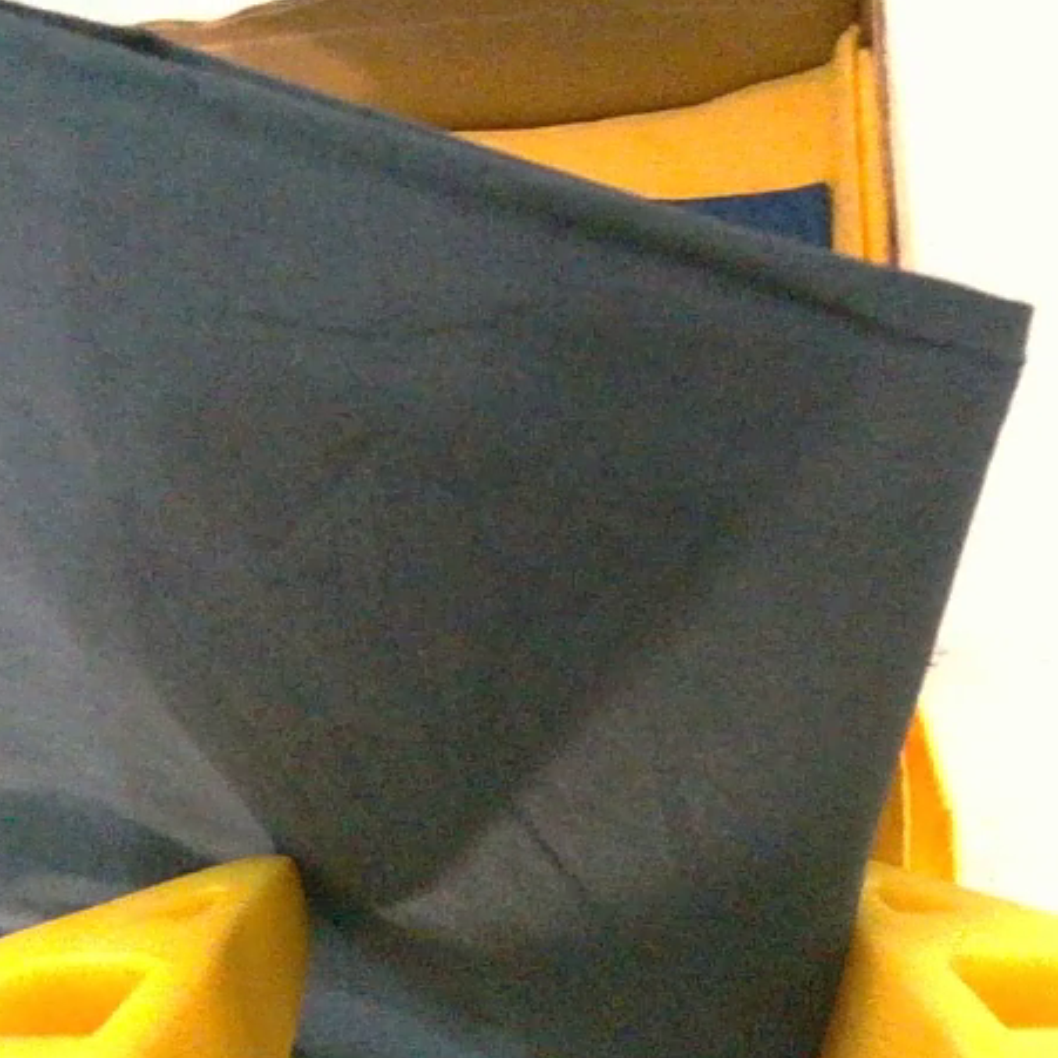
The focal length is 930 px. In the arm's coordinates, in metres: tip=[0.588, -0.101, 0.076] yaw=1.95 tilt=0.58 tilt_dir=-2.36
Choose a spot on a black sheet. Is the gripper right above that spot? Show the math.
Black sheet: pixel (451, 524)
Going straight down, the gripper lands at: (543, 905)
Error right in the image ≈ -0.003 m
Error up in the image ≈ 0.037 m
Image right, in the arm's axes = (cos(yaw), sin(yaw)) = (cos(1.95), sin(1.95)) = (-0.370, 0.929)
Image up, in the arm's axes = (-sin(yaw), cos(yaw)) = (-0.929, -0.370)
Move = error right × image right + error up × image up = -0.003 × (-0.370, 0.929) + 0.037 × (-0.929, -0.370) = (-0.033, -0.016) m
Target = tip + move = (0.588, -0.101) + (-0.033, -0.016) = (0.555, -0.117) m
Length of the move = √((-0.033)² + (-0.016)²) = 0.037 m
Lined up (within 0.02 m)? 0.037 ≥ 0.02, so no
